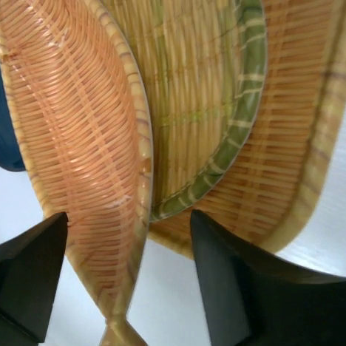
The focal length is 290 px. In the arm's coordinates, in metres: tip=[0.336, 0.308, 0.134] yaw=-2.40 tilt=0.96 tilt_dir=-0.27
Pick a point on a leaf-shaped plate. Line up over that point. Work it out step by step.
Leaf-shaped plate: at (79, 148)
Spot straight below the gripper: (158, 208)
Gap right in the picture ≈ -0.068 m
Gap up in the picture ≈ 0.035 m
Picture right, in the arm's axes = (cos(yaw), sin(yaw)) = (cos(-2.40), sin(-2.40)) = (-0.737, -0.675)
Picture up, in the arm's axes = (-sin(yaw), cos(yaw)) = (0.675, -0.737)
Move = gap right × picture right + gap up × picture up = -0.068 × (-0.737, -0.675) + 0.035 × (0.675, -0.737) = (0.074, 0.020) m
Target = tip + move = (0.336, 0.308) + (0.074, 0.020) = (0.410, 0.328) m
Distance to move = √(0.074² + 0.020²) = 0.077 m
Lined up already (within 0.02 m)? 0.077 ≥ 0.02, so no
